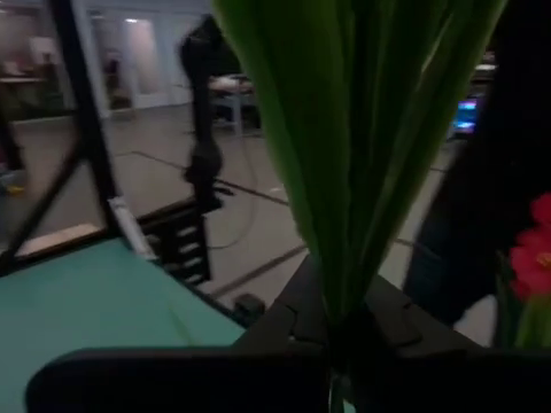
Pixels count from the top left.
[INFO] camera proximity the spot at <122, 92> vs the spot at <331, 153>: spot at <331, 153>
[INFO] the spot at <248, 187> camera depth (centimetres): 374.5
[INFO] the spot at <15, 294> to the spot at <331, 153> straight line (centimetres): 76.3
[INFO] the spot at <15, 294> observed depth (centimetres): 66.4
